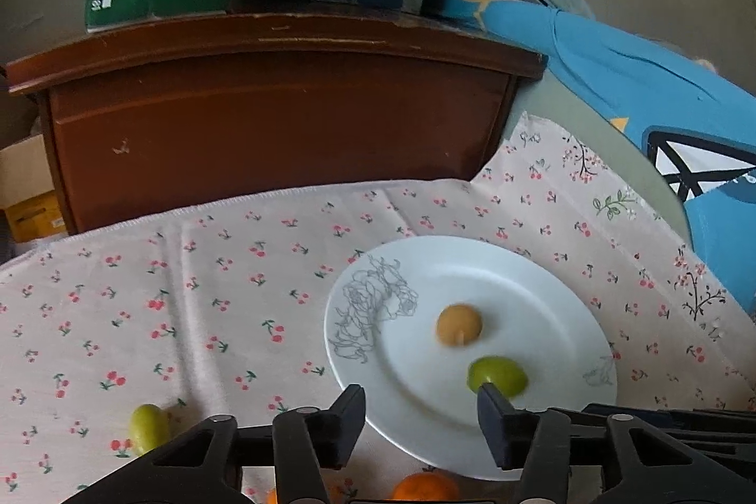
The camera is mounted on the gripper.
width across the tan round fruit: 32 millimetres.
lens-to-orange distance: 169 millimetres.
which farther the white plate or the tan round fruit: The white plate.
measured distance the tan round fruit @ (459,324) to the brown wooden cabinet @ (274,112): 227 millimetres.
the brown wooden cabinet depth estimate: 285 millimetres.
